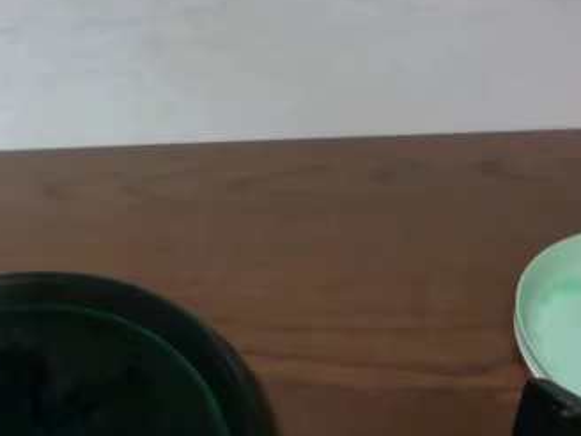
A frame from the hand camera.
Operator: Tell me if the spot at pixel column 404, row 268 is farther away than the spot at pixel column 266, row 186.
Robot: no
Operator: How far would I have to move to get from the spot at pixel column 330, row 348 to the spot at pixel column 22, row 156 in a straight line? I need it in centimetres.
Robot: 48.2cm
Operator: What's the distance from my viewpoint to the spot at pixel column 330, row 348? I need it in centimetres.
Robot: 35.2cm
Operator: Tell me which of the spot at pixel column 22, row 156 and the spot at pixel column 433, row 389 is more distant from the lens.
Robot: the spot at pixel column 22, row 156
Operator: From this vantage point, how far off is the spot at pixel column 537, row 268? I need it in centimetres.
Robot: 35.4cm
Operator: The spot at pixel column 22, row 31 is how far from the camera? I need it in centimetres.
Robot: 58.4cm
